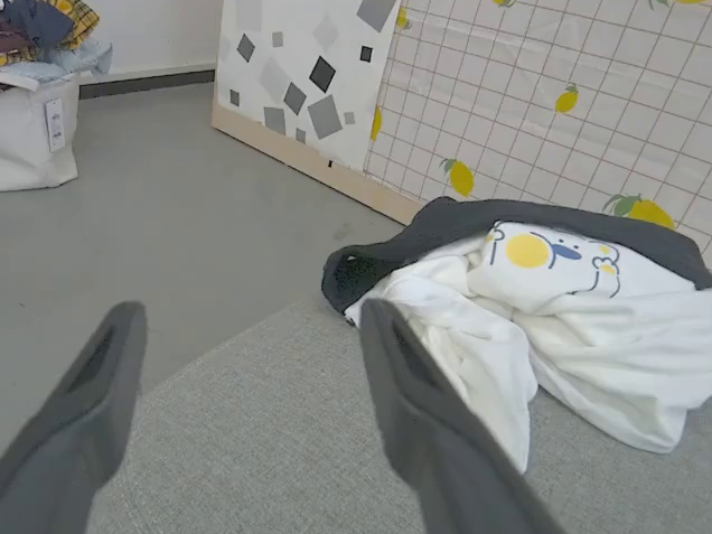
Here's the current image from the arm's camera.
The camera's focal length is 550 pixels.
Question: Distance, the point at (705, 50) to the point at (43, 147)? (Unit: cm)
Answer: 118.6 cm

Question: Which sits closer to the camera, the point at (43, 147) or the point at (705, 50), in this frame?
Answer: the point at (705, 50)

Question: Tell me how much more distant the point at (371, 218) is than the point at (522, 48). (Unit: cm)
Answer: 28.5 cm

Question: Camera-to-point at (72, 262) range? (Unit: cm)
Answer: 96.7 cm

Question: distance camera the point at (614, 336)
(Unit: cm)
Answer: 33.7 cm

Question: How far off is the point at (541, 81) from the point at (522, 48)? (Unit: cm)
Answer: 6.7 cm

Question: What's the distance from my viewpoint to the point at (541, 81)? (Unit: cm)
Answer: 105.2 cm

